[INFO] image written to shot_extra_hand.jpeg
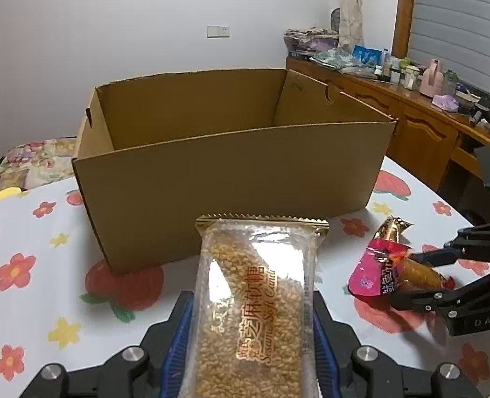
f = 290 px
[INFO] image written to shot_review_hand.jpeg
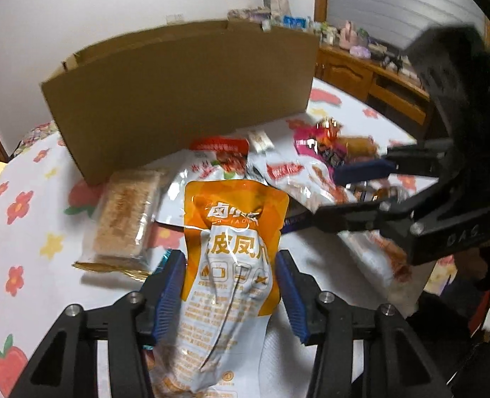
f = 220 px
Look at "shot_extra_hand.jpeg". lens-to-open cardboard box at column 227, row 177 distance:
23cm.
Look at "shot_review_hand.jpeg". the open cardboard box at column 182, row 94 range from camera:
18cm.
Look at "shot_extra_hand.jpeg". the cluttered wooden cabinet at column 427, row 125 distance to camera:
117cm.
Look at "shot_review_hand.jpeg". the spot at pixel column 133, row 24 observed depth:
122cm.
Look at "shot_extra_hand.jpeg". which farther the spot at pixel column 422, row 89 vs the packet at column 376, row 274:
The spot at pixel column 422, row 89.
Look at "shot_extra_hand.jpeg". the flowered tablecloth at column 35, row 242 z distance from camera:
27cm.
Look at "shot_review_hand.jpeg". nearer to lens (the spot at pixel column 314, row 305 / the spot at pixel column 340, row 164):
The spot at pixel column 314, row 305.
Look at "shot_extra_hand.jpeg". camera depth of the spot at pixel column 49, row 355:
16cm.
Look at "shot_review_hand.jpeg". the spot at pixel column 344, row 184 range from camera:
18cm.
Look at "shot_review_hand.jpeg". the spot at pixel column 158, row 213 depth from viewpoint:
17cm.
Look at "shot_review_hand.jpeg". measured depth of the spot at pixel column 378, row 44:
109cm.
